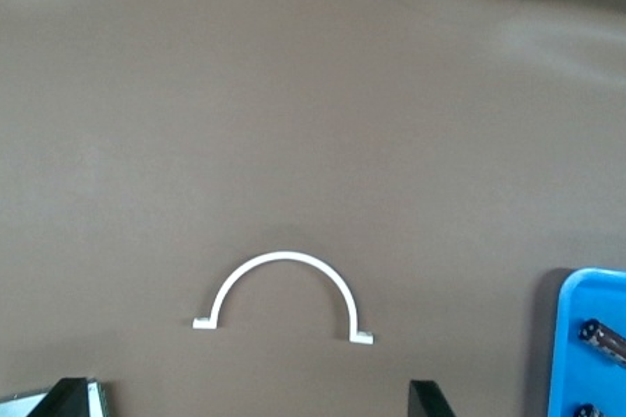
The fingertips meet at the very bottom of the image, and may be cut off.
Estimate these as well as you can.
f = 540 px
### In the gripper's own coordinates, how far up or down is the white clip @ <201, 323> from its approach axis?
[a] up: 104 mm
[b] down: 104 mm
b

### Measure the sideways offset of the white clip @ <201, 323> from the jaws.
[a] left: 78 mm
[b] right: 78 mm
a

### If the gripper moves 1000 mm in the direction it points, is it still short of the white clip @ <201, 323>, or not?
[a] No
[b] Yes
a

